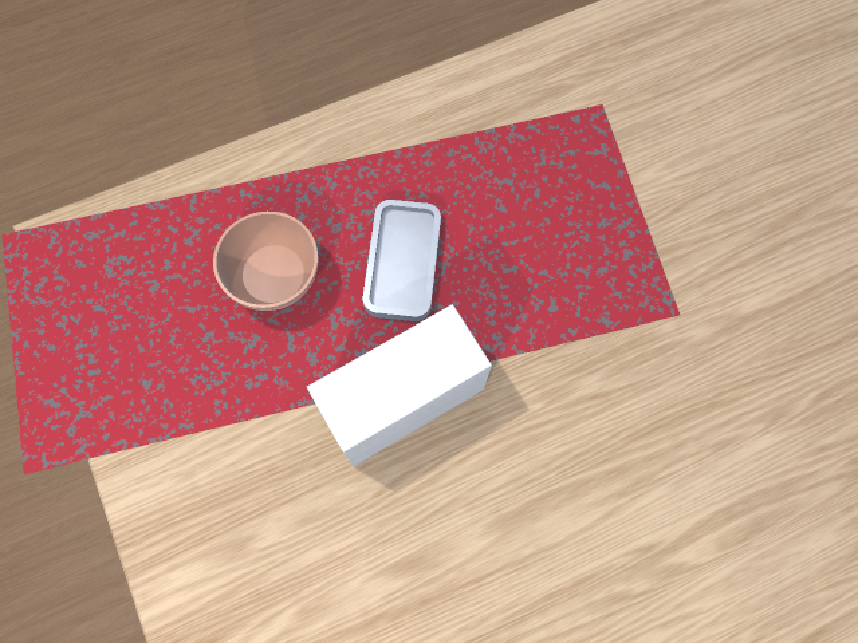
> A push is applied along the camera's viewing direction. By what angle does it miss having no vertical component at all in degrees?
72
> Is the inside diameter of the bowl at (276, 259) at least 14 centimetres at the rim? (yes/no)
No
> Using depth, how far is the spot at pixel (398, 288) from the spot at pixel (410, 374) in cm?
12
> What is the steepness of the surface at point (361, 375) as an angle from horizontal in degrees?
0
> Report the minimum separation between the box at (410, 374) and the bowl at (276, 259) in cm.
8
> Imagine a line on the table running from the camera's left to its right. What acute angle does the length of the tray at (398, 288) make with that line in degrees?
84
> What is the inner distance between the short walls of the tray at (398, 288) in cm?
9
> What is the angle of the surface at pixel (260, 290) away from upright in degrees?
90
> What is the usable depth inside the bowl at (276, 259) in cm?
3
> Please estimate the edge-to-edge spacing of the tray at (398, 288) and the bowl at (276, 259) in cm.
4
